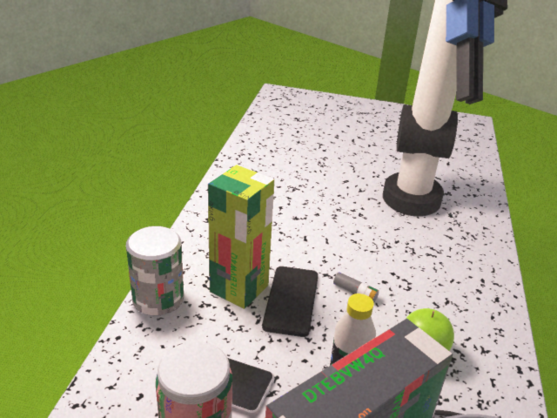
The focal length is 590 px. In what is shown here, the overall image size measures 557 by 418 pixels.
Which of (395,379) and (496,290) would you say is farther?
(496,290)

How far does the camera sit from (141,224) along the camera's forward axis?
2.437m

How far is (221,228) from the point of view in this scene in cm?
81.9

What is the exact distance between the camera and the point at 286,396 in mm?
493

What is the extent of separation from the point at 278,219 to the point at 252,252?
0.243 metres

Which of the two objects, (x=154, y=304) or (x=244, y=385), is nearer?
(x=244, y=385)

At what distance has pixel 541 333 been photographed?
6.668 feet

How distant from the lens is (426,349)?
543 millimetres

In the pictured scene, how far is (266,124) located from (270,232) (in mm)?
573

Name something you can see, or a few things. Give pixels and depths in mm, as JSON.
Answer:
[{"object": "phone", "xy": [291, 301], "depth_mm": 881}, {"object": "can", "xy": [156, 270], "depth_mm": 804}, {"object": "battery", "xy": [355, 286], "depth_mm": 902}, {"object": "box", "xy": [239, 234], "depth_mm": 804}]

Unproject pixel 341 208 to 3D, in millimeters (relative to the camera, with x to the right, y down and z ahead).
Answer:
(118, -1, 1108)

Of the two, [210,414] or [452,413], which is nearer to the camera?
[210,414]

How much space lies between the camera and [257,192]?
2.564 feet

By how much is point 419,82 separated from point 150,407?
2.129ft

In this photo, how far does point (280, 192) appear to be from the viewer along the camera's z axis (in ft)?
3.754

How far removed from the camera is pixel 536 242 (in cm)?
247.6

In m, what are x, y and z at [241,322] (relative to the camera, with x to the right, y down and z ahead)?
(-0.053, 0.163, 0.852)

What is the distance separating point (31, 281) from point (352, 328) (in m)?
1.731
